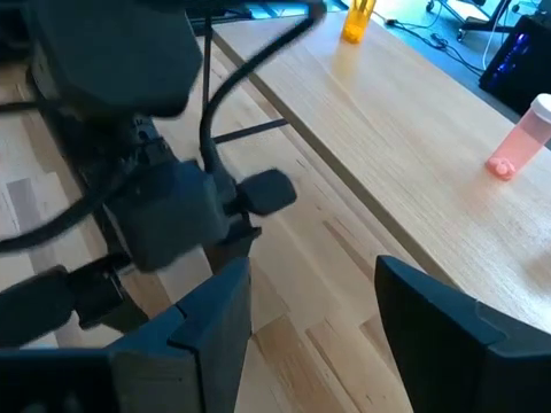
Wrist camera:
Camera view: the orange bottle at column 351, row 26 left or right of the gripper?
right
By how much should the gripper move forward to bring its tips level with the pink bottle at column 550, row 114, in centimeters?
15
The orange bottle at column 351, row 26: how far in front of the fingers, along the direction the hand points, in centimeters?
32
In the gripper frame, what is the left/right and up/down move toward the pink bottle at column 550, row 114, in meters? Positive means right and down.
+0.16, -0.03
